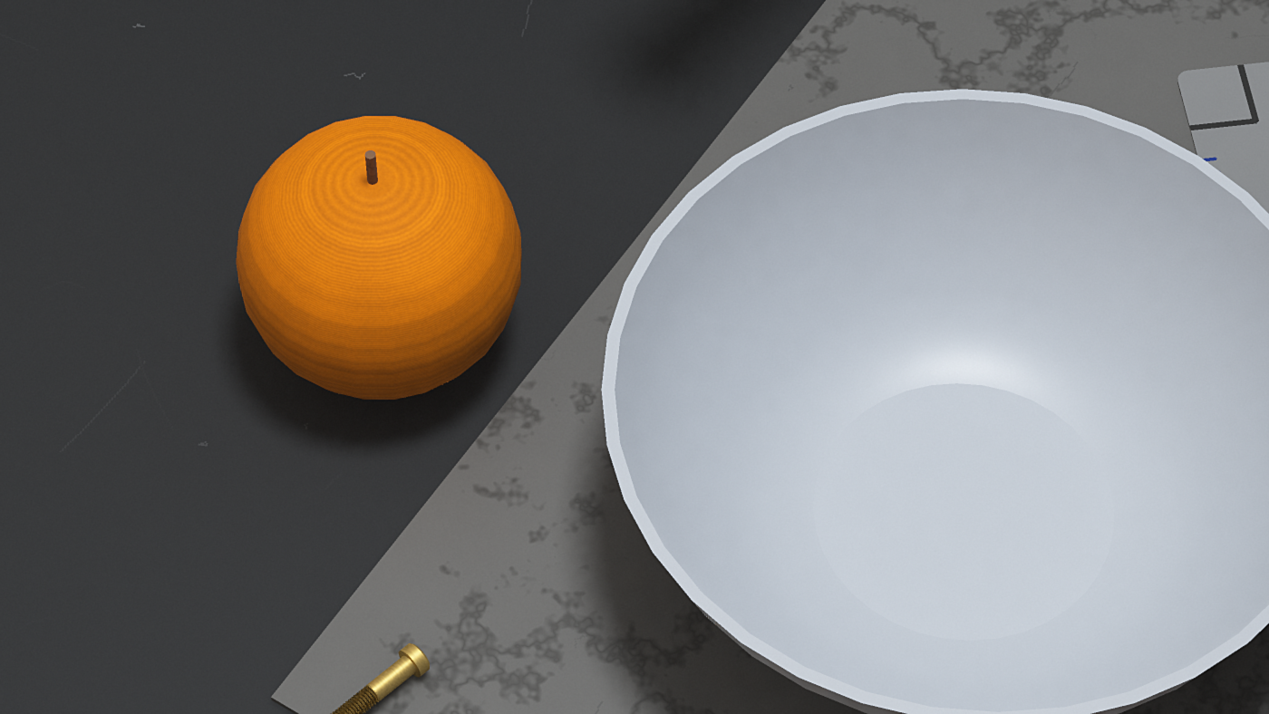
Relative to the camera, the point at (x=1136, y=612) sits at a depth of 924 mm.
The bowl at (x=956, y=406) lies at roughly 960 mm from the camera.
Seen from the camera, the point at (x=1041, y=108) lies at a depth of 945 mm.
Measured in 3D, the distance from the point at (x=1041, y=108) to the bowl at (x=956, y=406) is 76 mm.
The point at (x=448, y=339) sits 931 mm from the camera.
